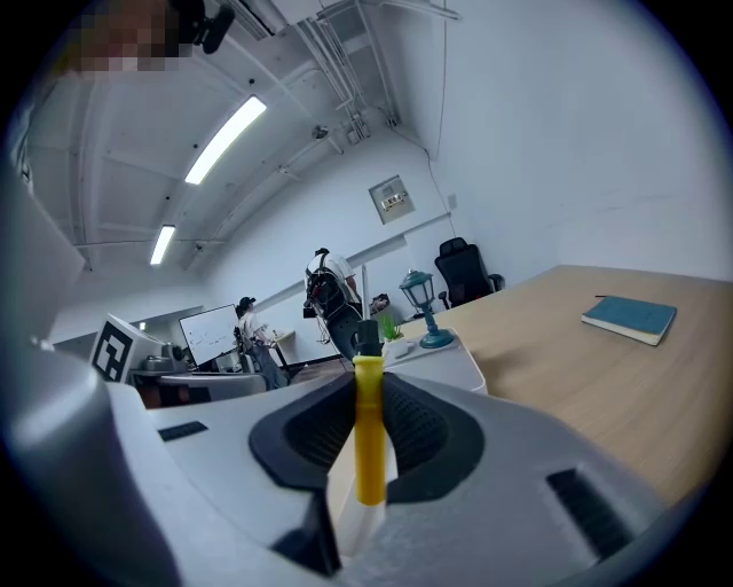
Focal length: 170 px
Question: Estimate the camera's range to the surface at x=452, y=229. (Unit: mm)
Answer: Maybe 1980 millimeters.

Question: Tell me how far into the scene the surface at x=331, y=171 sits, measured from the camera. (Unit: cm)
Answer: Depth: 230.7 centimeters.

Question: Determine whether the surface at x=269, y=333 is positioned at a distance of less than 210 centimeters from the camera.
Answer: no

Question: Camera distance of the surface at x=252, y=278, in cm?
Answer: I'd estimate 304.0 centimeters.

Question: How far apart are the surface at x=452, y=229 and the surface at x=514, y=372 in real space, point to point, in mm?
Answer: 2082 millimeters

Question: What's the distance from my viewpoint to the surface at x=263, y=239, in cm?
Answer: 282.9 centimeters, roughly.

